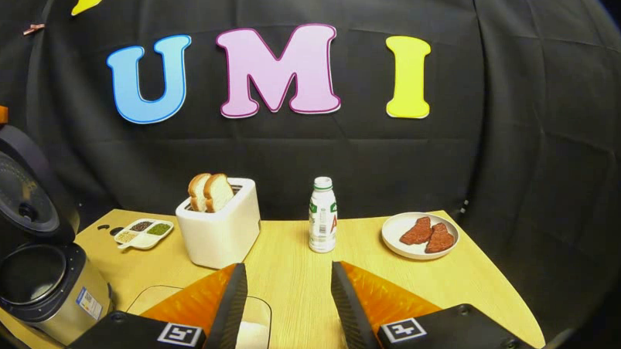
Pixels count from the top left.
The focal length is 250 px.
Query: I'd like the distance from the camera to pixel x=183, y=176.
(a) 74 centimetres
(b) 35 centimetres
Result: a
Query: Estimate the distance between the camera and pixel x=271, y=151.
(a) 46 centimetres
(b) 75 centimetres
(c) 123 centimetres
Result: b
Query: Please report the distance between the lens and pixel x=290, y=171.
(a) 164 centimetres
(b) 18 centimetres
(c) 78 centimetres
(d) 37 centimetres
Result: c
Query: Which is closer to the camera if you compare pixel x=185, y=41 and pixel x=417, y=319?
(a) pixel x=185, y=41
(b) pixel x=417, y=319
Result: b
Query: How far is pixel x=111, y=223 from where the picture was taken?
(a) 33 centimetres
(b) 63 centimetres
Result: b
Query: Need depth of pixel x=308, y=178 from the camera.
(a) 40 centimetres
(b) 10 centimetres
(c) 21 centimetres
(d) 80 centimetres
Result: d
Query: I'm wondering how far pixel x=183, y=176 is from pixel x=417, y=319.
(a) 135 centimetres
(b) 375 centimetres
(c) 81 centimetres
(d) 225 centimetres
Result: c
